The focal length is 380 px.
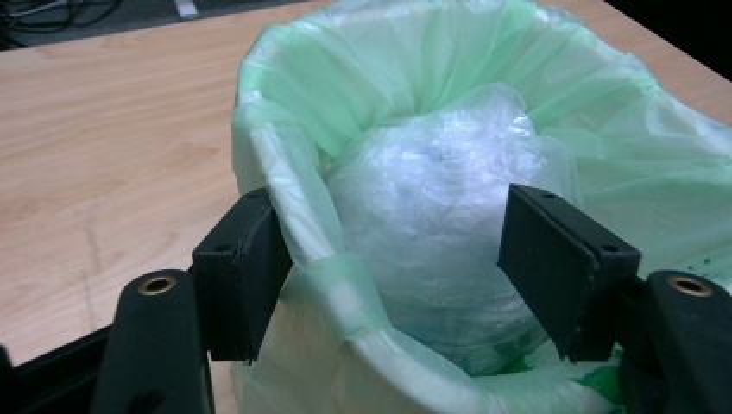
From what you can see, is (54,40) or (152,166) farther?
(54,40)

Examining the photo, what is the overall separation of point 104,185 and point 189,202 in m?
0.061

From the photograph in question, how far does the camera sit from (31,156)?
0.266 metres

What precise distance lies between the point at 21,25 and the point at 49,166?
5.357ft

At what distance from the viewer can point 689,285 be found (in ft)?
0.215

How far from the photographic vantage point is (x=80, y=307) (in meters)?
0.212

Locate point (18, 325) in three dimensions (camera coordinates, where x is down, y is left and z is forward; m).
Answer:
(0.065, 0.190, 0.204)

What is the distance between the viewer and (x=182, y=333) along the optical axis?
2.20 inches

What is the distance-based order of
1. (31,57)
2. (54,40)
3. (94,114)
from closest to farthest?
(94,114) → (31,57) → (54,40)

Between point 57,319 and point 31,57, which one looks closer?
point 57,319

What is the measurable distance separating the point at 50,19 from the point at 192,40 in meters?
1.545

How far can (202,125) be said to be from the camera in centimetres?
30.1

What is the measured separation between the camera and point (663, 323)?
0.189ft

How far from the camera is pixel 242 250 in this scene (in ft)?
0.239

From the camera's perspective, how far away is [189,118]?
304 mm

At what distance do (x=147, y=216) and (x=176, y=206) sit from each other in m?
0.019

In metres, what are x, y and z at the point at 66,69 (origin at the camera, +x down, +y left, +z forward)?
(-0.118, 0.258, 0.320)

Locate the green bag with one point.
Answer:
(363, 104)
